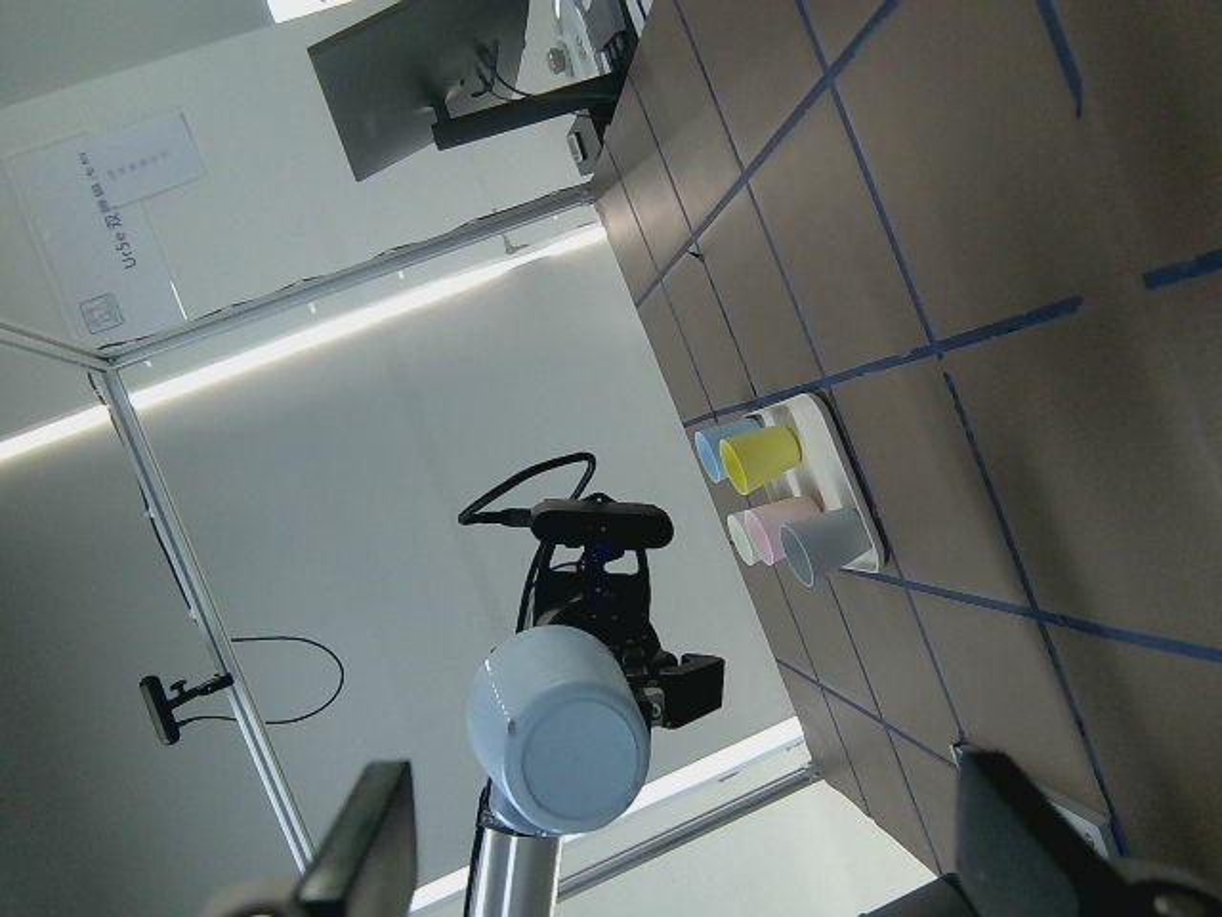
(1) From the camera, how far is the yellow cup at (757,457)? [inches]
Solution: 44.0
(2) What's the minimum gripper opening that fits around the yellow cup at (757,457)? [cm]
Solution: 6.5
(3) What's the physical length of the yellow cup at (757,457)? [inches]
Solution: 4.0
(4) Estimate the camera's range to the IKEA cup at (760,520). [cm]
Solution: 112.6
